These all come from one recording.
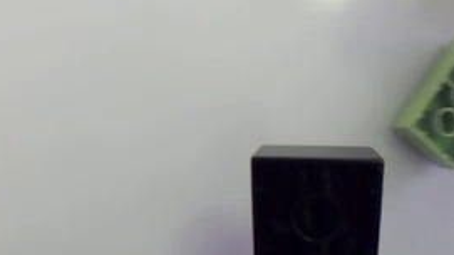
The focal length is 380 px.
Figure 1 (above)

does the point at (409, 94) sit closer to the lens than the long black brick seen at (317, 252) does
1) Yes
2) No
2
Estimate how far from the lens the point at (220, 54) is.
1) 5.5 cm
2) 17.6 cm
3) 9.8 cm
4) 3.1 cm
2
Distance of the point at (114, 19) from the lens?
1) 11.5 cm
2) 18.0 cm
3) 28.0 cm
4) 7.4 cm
2
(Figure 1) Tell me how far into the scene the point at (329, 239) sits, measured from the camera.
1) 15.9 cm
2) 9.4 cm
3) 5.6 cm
2
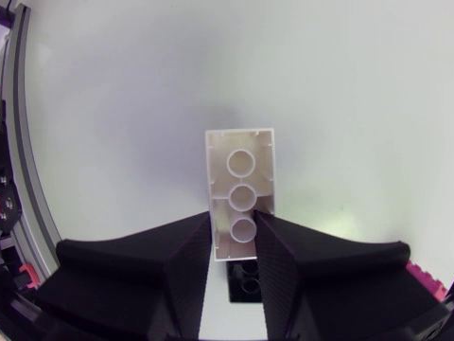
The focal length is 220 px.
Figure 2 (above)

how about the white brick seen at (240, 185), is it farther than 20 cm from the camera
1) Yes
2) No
2
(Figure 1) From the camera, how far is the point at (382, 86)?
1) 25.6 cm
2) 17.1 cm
2
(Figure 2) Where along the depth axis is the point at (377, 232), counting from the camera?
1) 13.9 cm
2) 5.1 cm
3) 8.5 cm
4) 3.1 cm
1
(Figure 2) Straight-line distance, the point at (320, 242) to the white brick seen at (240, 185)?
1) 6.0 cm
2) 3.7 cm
1
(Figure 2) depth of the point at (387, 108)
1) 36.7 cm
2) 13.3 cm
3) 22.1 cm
2
